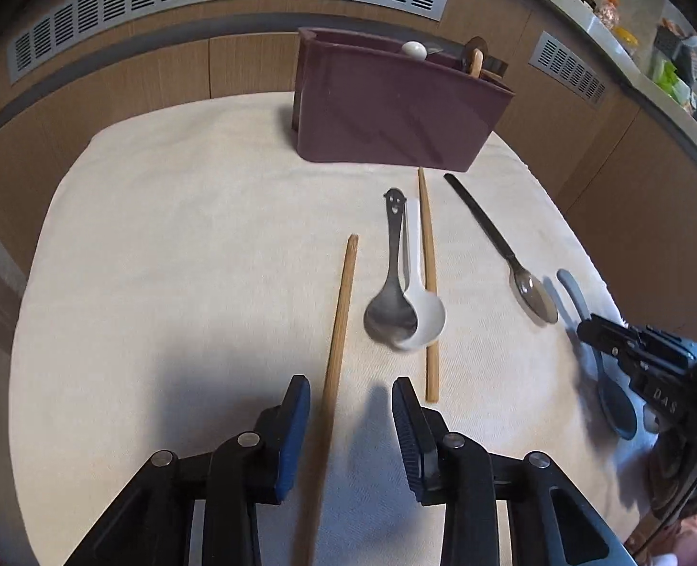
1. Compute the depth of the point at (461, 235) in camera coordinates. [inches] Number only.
8.4
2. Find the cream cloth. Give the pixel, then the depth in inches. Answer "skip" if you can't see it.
(166, 250), 6.3 inches
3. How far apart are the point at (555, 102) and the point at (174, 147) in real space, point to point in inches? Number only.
25.6
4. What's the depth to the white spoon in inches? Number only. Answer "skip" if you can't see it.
6.5
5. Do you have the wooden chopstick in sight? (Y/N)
Y.
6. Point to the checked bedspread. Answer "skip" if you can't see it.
skip
